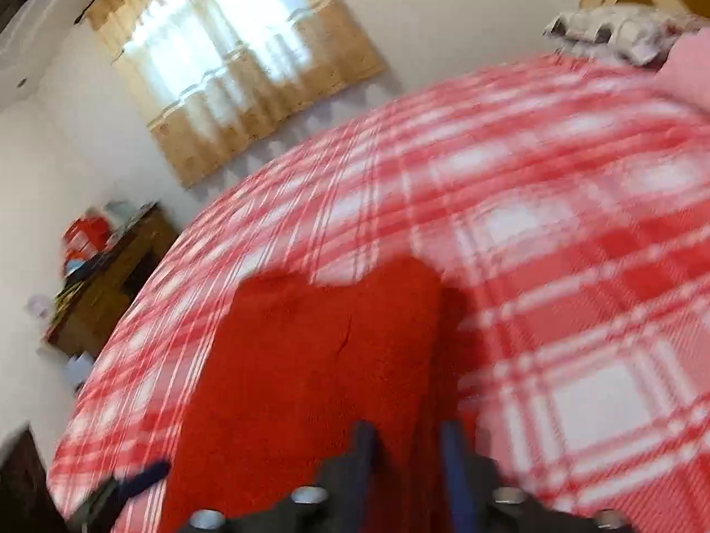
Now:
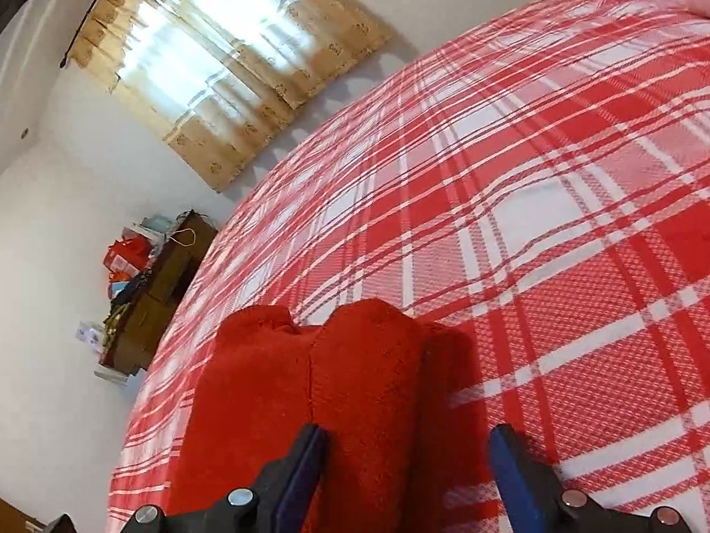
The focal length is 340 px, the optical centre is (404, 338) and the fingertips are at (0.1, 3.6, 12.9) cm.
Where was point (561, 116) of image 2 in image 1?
[537, 161]
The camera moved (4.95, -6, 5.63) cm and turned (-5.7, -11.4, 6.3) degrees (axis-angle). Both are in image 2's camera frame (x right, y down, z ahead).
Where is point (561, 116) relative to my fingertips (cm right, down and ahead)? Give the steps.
Same point in image 1: (537, 161)
Lens distortion: too large to triangulate
Depth: about 17.0 cm
Right of the camera: about 10.3 cm
Down from the camera: about -14.6 cm
Offset = (right, down, depth) - fingertips = (10.3, -14.6, 17.0) - (0.1, 3.6, 12.9) = (10.2, -18.2, 4.1) cm
If I closed now, would that point be between the fingertips? no
